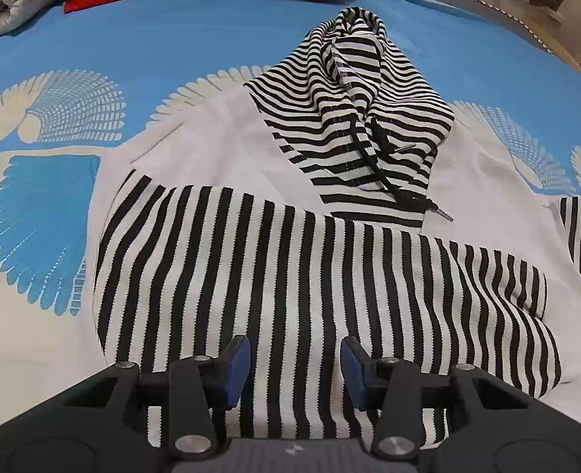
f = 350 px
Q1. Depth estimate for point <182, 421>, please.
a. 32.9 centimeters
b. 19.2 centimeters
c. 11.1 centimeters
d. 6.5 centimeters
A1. d.

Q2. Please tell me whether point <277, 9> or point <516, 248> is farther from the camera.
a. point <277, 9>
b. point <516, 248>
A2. a.

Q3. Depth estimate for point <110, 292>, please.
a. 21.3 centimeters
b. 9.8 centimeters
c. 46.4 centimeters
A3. a.

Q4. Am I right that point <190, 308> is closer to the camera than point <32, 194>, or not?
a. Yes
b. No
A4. a.

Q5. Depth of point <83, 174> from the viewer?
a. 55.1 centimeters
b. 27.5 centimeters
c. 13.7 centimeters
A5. b.

